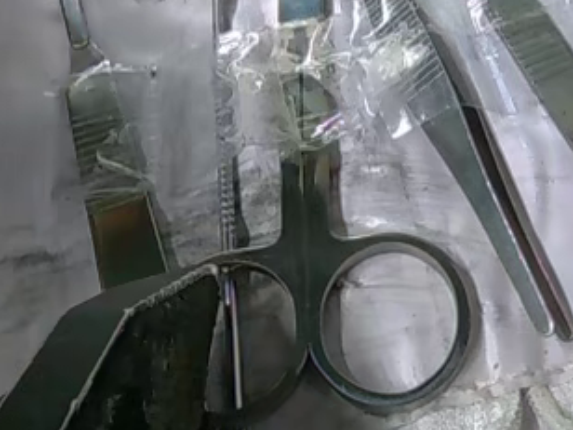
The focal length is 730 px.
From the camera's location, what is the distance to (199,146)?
0.406 ft

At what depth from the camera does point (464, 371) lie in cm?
9.1

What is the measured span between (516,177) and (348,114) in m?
0.03

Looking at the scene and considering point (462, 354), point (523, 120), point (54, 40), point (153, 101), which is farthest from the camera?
point (54, 40)

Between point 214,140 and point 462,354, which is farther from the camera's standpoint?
point 214,140

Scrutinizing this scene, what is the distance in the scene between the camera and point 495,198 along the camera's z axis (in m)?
0.10

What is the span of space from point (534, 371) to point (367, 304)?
25 millimetres

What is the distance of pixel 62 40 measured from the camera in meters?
0.15

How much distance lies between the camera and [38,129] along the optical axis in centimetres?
13.9

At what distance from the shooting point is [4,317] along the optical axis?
11.5 cm

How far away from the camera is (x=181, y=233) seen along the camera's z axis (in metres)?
0.11

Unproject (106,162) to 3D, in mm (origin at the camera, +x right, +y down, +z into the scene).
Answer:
(-30, -9, 128)

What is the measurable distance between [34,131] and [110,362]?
0.08m

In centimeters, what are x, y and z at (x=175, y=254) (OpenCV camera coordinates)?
(-1.6, 0.6, 11.3)

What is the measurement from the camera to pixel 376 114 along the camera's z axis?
0.12m

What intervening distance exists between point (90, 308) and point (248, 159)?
0.05 meters

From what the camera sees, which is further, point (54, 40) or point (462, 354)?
point (54, 40)
